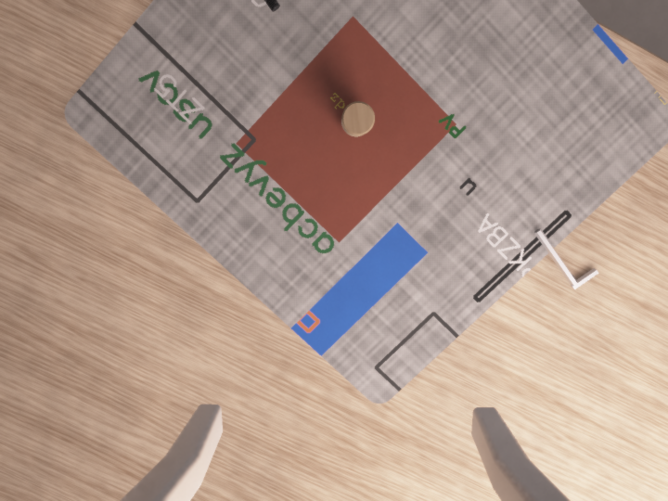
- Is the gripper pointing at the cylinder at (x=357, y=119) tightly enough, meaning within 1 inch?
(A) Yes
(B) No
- (B)
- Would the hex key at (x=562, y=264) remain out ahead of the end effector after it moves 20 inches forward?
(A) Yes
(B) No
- (B)
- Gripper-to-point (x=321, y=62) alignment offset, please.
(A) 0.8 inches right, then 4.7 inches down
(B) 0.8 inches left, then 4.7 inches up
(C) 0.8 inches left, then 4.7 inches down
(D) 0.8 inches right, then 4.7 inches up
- (B)
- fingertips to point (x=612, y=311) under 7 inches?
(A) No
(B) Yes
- (A)
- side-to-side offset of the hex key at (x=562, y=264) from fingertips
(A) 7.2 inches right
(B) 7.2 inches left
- (A)
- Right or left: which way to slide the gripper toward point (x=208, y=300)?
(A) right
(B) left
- (B)
